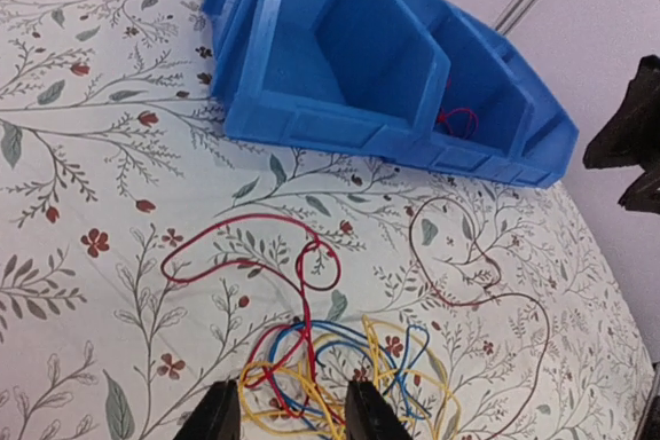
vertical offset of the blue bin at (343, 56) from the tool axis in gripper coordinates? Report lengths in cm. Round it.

Move 6 centimeters up.

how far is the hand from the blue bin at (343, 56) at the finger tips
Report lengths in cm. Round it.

Distance is 35 centimeters.

